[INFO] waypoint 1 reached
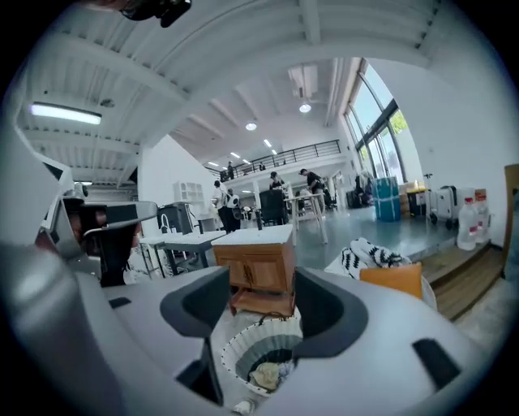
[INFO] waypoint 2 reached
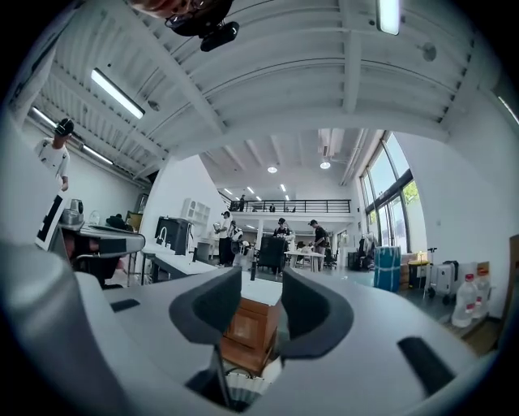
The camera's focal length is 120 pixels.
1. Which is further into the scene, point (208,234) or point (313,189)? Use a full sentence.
As for point (208,234) and point (313,189), the farther away is point (313,189).
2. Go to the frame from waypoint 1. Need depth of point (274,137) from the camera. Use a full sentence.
The estimated depth of point (274,137) from the camera is 6.42 m.
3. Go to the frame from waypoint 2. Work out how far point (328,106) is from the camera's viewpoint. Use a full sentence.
The range from the camera to point (328,106) is 1.28 m.
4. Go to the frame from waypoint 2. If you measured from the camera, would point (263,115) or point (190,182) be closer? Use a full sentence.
Looking at point (263,115) and point (190,182), what sits nearer the lens is point (263,115).
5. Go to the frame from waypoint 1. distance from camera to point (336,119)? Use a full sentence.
From the look of it, point (336,119) is 4.99 m from the camera.
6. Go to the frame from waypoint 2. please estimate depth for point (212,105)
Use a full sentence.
Point (212,105) sits 1.46 m from the camera.
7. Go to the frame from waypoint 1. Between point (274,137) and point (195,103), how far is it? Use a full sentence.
Point (195,103) and point (274,137) are 5.88 m apart.
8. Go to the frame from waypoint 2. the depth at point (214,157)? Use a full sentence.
The distance from the camera to point (214,157) is 7.09 m.
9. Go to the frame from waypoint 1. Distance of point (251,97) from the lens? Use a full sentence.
Point (251,97) sits 4.58 m from the camera.
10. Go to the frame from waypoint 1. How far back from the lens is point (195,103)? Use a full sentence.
The distance between the lens and point (195,103) is 1.36 m.
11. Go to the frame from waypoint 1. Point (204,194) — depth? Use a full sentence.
Relative to the camera, point (204,194) sits at a depth of 4.61 m.
